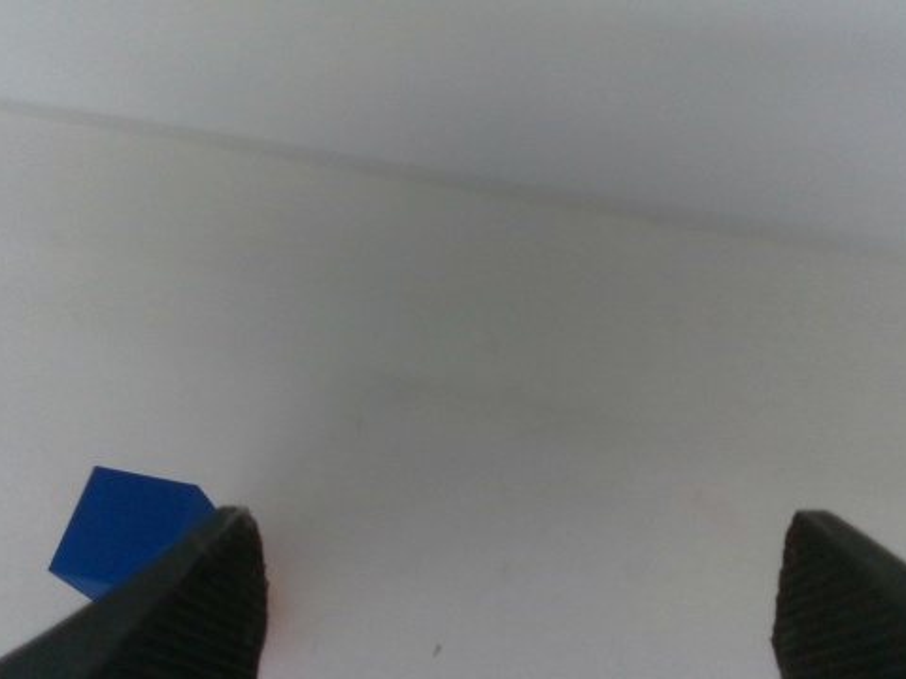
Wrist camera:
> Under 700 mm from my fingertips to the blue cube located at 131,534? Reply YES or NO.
YES
